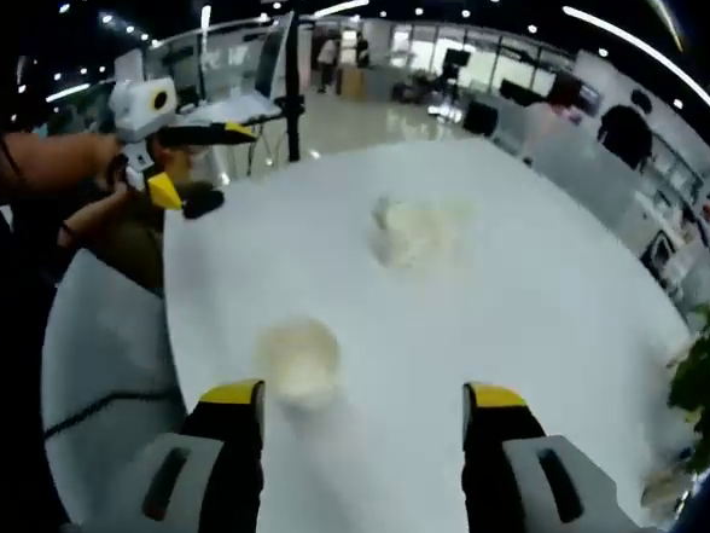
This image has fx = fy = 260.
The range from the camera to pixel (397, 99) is 4.24 m.
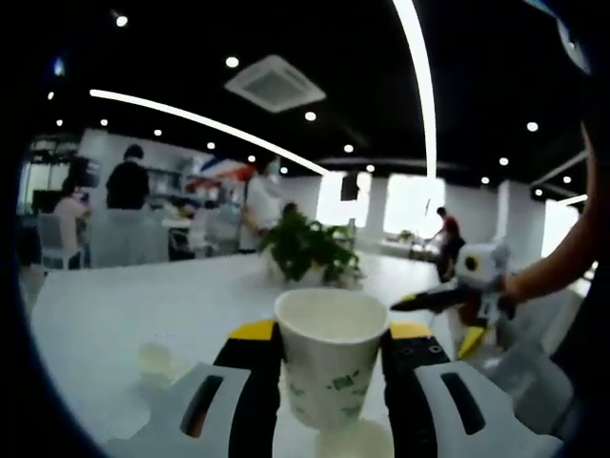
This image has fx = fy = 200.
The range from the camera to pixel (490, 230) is 3.87 m.
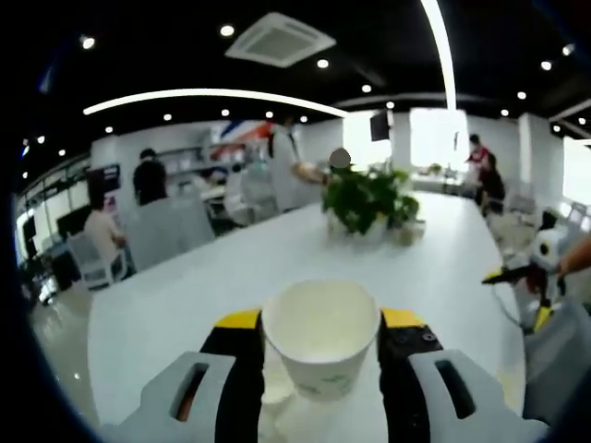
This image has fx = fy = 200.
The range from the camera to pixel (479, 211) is 1.04 m.
